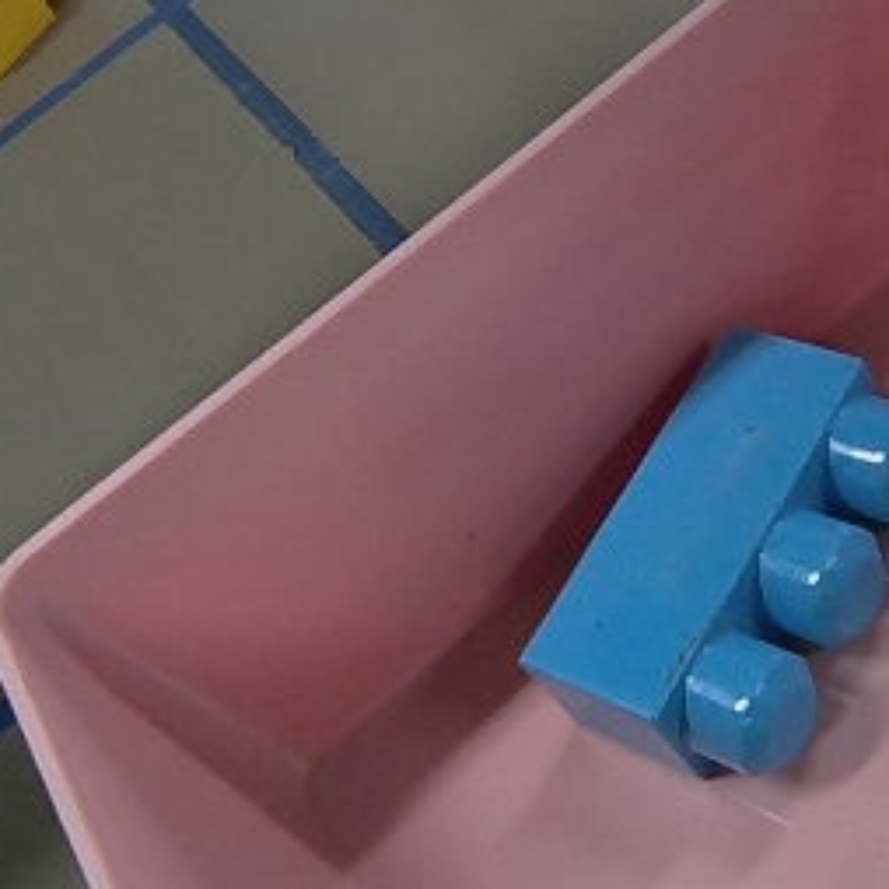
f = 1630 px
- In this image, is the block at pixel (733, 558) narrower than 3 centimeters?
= no
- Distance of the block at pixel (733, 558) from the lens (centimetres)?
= 34.8
